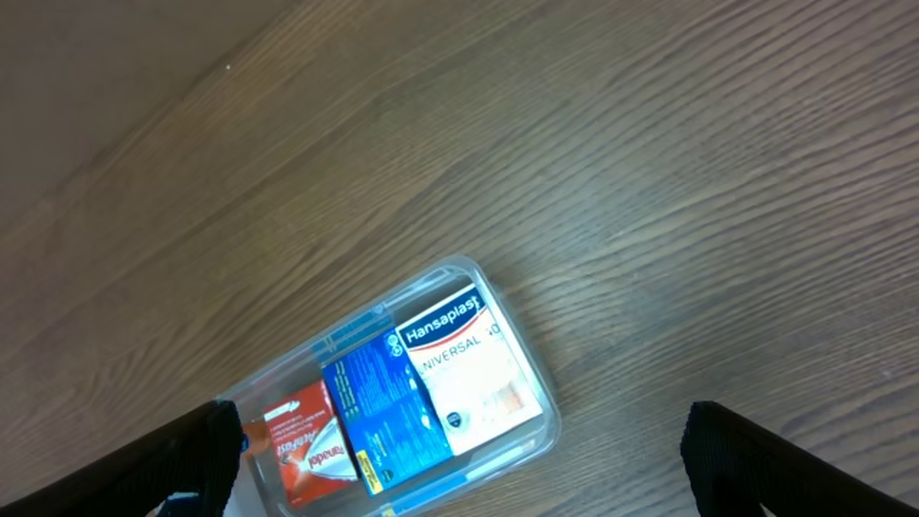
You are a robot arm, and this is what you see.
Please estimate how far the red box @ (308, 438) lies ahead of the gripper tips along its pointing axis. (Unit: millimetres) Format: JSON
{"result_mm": 222}
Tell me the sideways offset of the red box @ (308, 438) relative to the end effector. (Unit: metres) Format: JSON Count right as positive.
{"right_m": -0.127}
